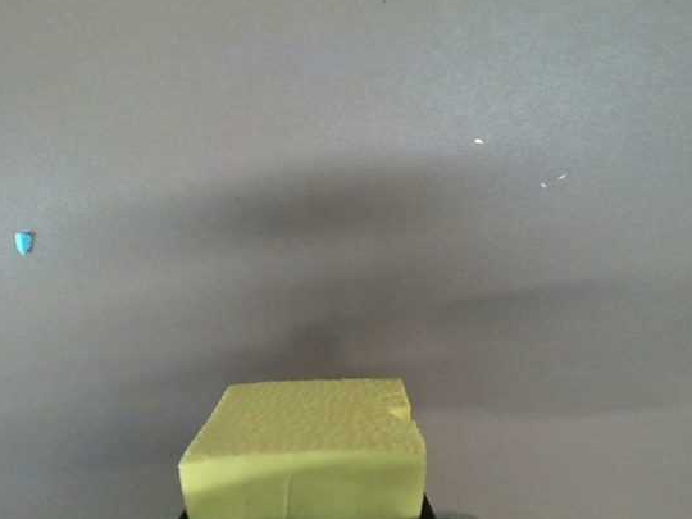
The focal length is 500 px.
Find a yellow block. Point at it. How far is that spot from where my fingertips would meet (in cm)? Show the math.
Where the fingertips would meet: pixel (314, 482), depth ≈ 16.4 cm
Yellow block: pixel (303, 472), depth ≈ 11.4 cm
Ahead = object depth - fingertip depth = 11.4 - 16.4 = -5.0 cm
Right of the fingertips ≈ 0.1 cm
Down from the fingertips ≈ -2.1 cm
Distance = √(ahead² + right² + down²) = √((-5.0)² + 0.1² + (-2.1)²) = 5.4 cm
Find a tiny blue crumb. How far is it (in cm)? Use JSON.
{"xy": [24, 238], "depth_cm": 27.0}
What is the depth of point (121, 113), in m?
0.245
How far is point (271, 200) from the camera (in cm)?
24.6
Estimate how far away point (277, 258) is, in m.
0.254
